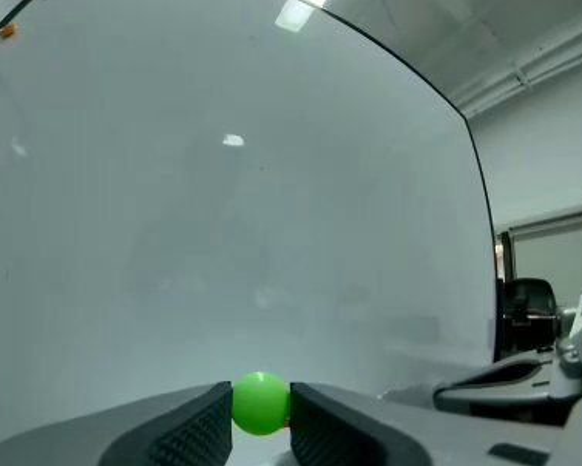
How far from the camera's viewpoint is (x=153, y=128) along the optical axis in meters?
0.22

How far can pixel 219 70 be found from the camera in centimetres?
27.8

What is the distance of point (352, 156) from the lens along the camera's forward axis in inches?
13.77

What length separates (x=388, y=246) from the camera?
0.34 metres

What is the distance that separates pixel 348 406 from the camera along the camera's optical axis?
73mm

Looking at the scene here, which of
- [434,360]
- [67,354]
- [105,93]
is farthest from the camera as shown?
[434,360]

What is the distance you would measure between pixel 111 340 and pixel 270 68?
0.40 metres

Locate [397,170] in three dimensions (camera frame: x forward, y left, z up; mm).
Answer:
(401, -187, 112)

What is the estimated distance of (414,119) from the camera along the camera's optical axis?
497mm

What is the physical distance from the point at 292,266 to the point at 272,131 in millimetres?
168

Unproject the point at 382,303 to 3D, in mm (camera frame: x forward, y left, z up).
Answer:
(311, -130, -95)

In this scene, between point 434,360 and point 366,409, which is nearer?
point 366,409

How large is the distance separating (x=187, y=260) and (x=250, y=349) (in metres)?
0.11

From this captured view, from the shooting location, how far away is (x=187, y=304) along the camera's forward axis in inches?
7.62

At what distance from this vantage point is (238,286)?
221 mm

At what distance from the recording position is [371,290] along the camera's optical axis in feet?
1.00

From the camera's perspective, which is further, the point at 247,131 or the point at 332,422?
the point at 247,131

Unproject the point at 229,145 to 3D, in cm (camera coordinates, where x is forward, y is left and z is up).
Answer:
(25.3, 6.7, 10.0)

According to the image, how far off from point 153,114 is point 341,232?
0.26 m

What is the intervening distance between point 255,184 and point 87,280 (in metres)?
0.19

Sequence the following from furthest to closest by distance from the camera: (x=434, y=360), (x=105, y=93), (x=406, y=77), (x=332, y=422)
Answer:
(x=406, y=77) > (x=434, y=360) > (x=105, y=93) > (x=332, y=422)

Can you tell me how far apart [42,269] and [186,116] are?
216 millimetres

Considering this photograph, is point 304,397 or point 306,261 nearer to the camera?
point 304,397
